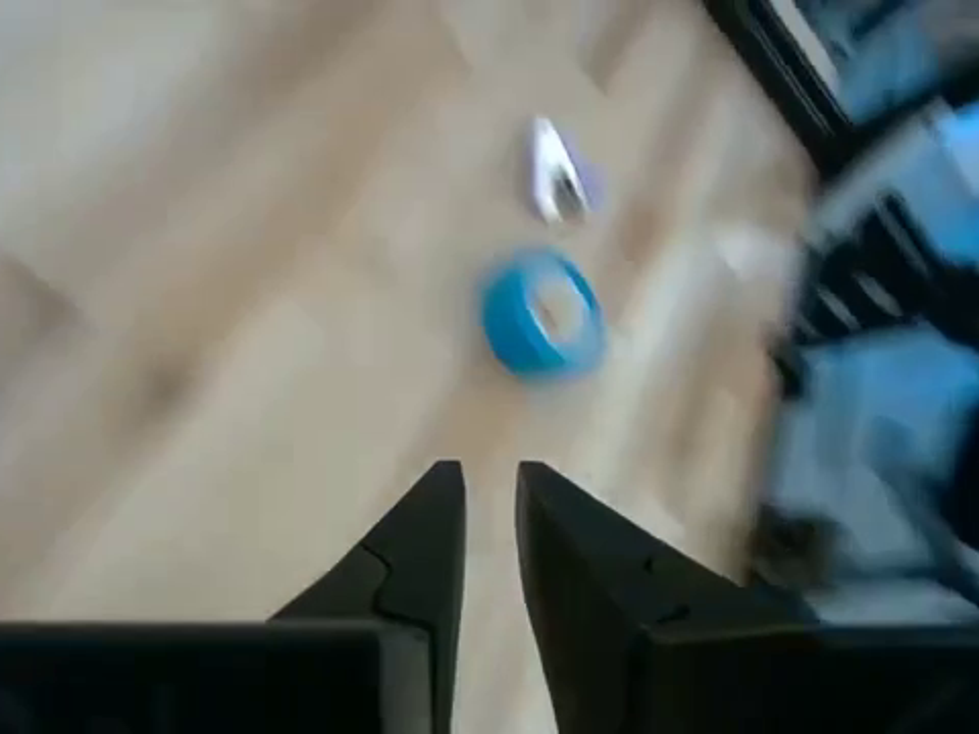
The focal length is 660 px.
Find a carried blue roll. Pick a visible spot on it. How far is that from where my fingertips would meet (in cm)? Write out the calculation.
Where the fingertips would meet: pixel (493, 489), depth ≈ 11.0 cm
Carried blue roll: pixel (561, 339), depth ≈ 34.7 cm
Forward = object depth - fingertip depth = 34.7 - 11.0 = 23.7 cm
Right of the fingertips ≈ 5.8 cm
Down from the fingertips ≈ -3.7 cm
Distance = sqrt(forward^2 + right^2 + down^2) = sqrt(23.7^2 + 5.8^2 + (-3.7)^2) = 24.7 cm
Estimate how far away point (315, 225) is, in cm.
29.1
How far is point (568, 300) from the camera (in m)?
0.352
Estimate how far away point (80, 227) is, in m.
0.234
